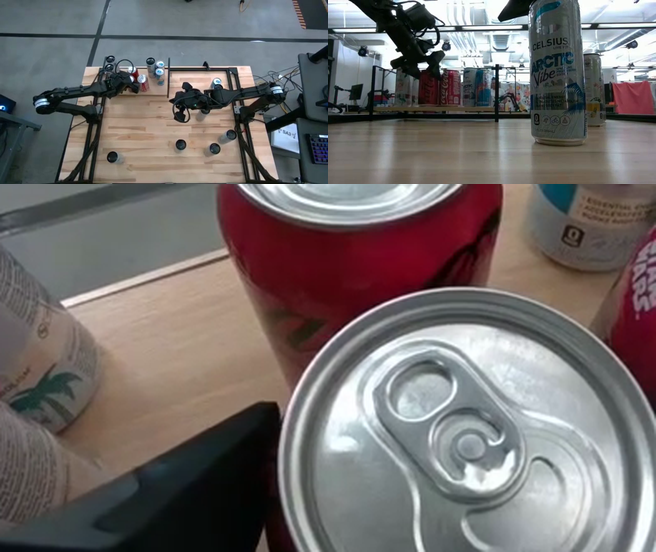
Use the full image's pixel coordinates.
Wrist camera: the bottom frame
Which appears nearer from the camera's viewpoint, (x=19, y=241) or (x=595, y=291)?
(x=595, y=291)

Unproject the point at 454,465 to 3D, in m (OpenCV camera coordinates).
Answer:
(0.017, 0.013, 0.073)

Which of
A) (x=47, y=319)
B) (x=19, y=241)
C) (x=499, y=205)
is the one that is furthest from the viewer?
(x=19, y=241)

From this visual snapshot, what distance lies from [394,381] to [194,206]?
1500mm

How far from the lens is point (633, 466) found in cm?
7.0

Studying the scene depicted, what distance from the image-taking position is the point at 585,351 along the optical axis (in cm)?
7.8

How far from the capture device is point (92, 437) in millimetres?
220

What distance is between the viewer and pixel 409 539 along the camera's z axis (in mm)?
70

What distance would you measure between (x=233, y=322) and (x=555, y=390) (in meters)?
0.176

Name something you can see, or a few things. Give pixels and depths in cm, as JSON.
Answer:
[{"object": "red can", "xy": [472, 443], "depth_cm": 7.2}]

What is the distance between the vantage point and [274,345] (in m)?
0.142

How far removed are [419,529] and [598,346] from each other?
39 millimetres

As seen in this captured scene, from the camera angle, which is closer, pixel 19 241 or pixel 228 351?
pixel 228 351

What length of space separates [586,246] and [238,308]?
15.0cm

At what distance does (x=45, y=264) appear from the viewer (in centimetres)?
144.3

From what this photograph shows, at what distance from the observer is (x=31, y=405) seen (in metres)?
0.195

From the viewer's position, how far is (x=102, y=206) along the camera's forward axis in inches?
59.56

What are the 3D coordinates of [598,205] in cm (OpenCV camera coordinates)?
(10.1, -6.1, 18.6)
